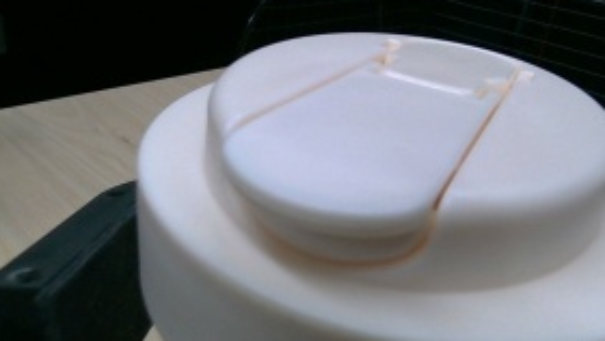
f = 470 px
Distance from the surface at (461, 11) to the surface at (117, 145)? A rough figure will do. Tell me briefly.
Somewhere around 144 centimeters.
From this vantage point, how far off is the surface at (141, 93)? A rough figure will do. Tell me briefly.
Looks like 51 centimeters.
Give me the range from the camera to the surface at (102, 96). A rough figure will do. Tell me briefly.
I'd say 50 centimeters.
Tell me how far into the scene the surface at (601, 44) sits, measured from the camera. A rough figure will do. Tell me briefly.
It's about 144 centimeters away.
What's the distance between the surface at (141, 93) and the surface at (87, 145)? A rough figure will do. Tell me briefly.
~12 centimeters
